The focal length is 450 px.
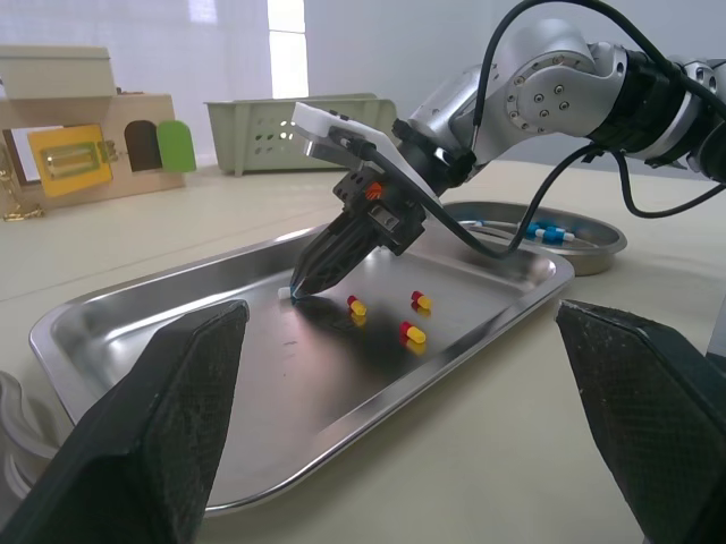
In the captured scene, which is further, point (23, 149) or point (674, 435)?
point (23, 149)

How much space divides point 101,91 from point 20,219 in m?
0.189

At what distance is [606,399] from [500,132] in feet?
0.837

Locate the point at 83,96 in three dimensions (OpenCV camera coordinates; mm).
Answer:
(-357, -223, 555)

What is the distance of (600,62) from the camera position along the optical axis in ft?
0.914

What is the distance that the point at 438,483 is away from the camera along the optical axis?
17.9cm

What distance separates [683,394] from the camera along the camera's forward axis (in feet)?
0.208

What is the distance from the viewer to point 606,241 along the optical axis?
0.384 metres

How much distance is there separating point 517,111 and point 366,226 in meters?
0.124

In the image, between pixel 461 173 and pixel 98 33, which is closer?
pixel 461 173

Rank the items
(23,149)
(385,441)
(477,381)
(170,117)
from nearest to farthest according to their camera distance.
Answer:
(385,441) < (477,381) < (23,149) < (170,117)

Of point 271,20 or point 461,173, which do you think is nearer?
point 461,173

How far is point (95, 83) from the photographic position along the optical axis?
55.7 centimetres

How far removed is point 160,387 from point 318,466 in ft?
0.352

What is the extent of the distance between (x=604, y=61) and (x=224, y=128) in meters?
0.572

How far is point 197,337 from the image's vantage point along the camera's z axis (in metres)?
0.074

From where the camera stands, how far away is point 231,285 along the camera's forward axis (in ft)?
1.111

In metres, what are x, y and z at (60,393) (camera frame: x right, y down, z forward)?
(-0.134, 0.053, 0.193)

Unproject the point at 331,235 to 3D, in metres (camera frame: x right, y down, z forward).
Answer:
(-0.023, -0.026, 0.306)

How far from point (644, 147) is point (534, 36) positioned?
0.108 metres

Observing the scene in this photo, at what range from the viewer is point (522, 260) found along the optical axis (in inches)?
13.13

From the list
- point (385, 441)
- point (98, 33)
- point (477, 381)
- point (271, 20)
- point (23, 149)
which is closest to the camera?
point (385, 441)

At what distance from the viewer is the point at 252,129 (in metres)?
0.699
